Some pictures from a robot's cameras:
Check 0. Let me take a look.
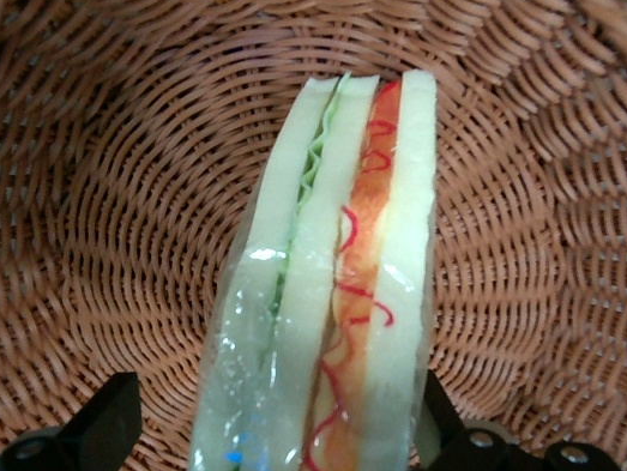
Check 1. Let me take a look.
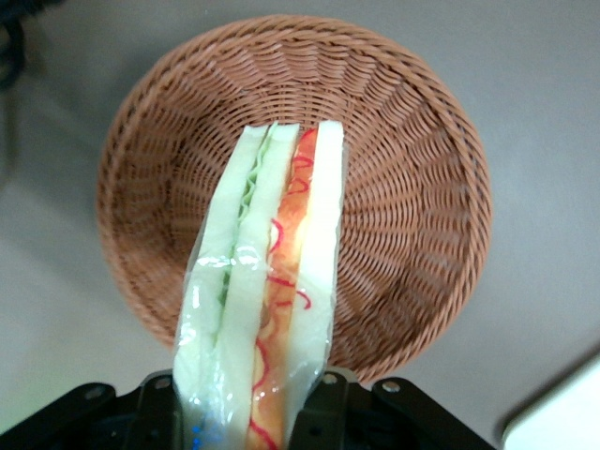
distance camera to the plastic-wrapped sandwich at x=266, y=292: 12.3 cm.
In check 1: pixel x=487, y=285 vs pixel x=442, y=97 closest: Pixel x=442, y=97.
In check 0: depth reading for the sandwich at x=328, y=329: 11.4 cm.
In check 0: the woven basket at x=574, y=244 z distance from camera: 18.1 cm.
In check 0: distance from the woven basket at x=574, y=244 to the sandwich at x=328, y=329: 12.3 cm.
